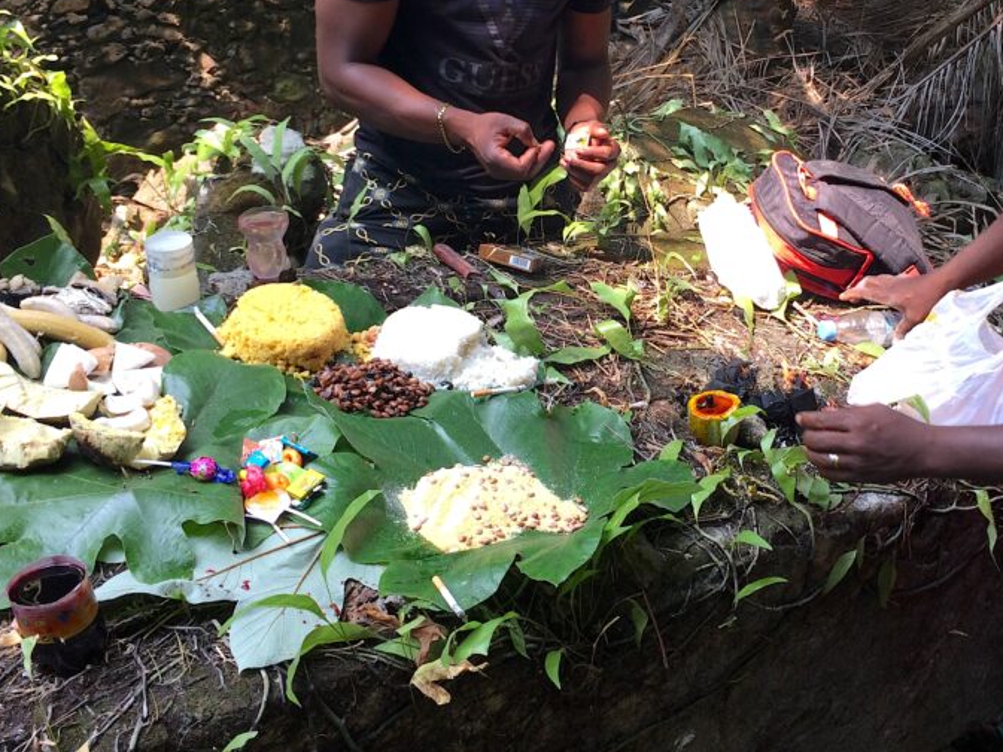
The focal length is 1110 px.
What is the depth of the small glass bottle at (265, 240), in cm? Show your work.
Endpoints: (265, 207), (265, 282)
Real size ≈ 17.9 cm
Size in the image = 282 − 207 = 75 px
Depth = focal length × real size / size in the image = 1110 × 17.9 / 75 = 264.9 cm
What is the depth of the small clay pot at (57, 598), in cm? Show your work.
Endpoints: (7, 598), (96, 598)
Real size ≈ 13.2 cm
Size in the image = 96 − 7 = 89 px
Depth = focal length × real size / size in the image = 1110 × 13.2 / 89 = 164.6 cm
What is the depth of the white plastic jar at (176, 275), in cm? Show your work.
Endpoints: (166, 229), (177, 311)
Real size ≈ 18.6 cm
Size in the image = √((177 − 166)² + (311 − 229)²) = 83 px
Depth = focal length × real size / size in the image = 1110 × 18.6 / 83 = 248.7 cm
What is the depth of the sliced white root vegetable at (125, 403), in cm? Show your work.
Endpoints: (102, 405), (148, 405)
Real size ≈ 8.7 cm
Size in the image = 148 − 102 = 46 px
Depth = focal length × real size / size in the image = 1110 × 8.7 / 46 = 209.9 cm
